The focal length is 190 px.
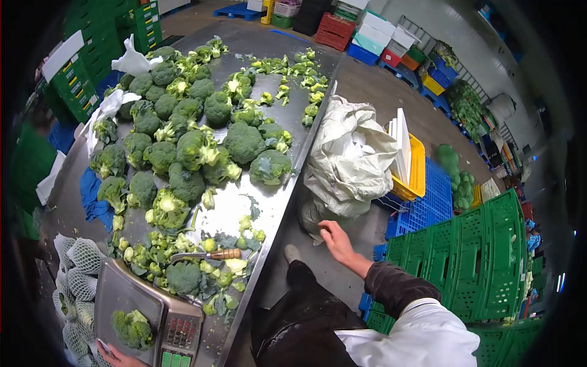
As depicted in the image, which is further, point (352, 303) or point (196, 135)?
point (352, 303)

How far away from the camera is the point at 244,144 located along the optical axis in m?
0.517

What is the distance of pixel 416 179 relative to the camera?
1373 mm

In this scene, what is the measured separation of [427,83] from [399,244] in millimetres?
3718

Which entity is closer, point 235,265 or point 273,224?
point 235,265

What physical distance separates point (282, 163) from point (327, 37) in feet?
10.983

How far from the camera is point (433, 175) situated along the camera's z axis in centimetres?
185.0

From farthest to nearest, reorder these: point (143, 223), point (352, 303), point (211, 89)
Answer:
point (352, 303) → point (211, 89) → point (143, 223)

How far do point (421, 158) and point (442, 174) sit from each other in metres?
0.998

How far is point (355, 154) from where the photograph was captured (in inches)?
40.30

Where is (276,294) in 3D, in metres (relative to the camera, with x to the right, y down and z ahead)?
(-0.126, 0.781, 1.161)

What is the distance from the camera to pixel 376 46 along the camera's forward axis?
7.526 ft

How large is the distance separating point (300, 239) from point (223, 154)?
103.6 cm

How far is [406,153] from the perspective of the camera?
1.568 meters

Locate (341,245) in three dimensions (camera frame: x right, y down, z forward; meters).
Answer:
(0.126, 0.163, 0.471)

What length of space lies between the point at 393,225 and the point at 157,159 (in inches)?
69.57

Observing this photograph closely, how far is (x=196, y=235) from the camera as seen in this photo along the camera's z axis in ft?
1.591

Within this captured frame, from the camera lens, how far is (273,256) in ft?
3.820

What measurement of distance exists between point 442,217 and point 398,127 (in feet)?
4.364

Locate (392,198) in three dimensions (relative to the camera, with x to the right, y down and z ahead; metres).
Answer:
(0.774, 0.117, 1.333)

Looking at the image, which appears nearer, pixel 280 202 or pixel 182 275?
pixel 182 275

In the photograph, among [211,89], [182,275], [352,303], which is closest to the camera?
[182,275]

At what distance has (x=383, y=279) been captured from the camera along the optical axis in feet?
1.160
